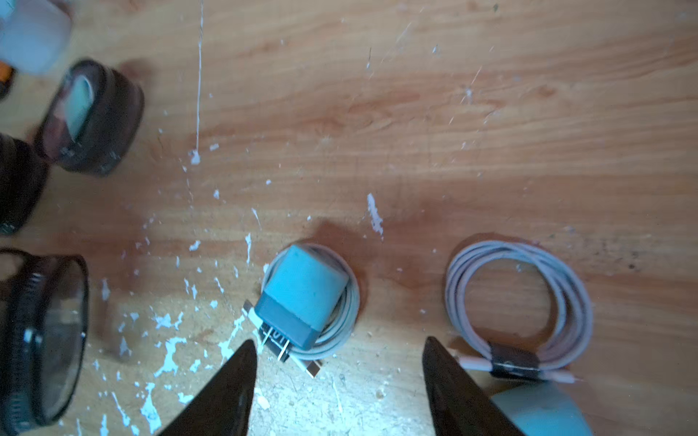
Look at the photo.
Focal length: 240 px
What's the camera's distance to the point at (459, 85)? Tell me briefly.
The depth is 6.9 inches.
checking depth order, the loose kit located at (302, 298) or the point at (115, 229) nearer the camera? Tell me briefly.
Should be the loose kit located at (302, 298).
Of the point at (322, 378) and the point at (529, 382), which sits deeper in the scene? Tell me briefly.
The point at (322, 378) lies farther out.
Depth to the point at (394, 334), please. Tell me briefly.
6.2 inches from the camera.
